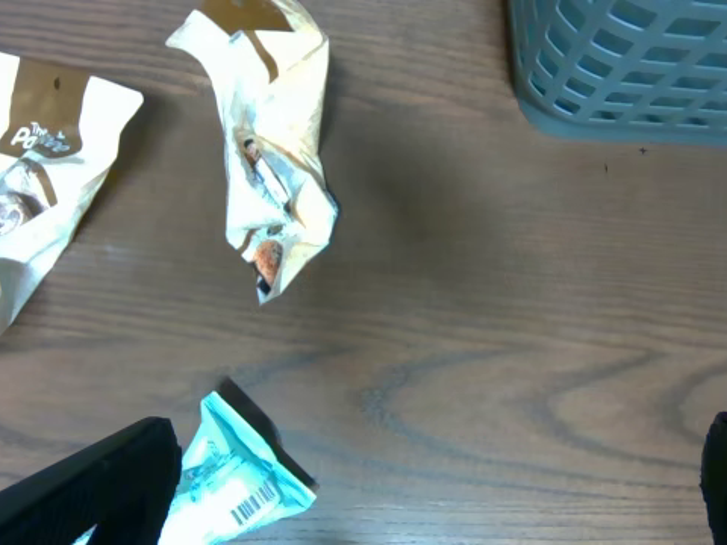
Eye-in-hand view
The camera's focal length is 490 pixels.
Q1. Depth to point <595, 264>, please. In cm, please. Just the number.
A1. 34

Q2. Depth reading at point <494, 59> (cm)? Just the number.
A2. 39

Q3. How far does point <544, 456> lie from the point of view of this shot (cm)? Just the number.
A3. 31

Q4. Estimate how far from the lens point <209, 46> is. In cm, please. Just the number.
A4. 33

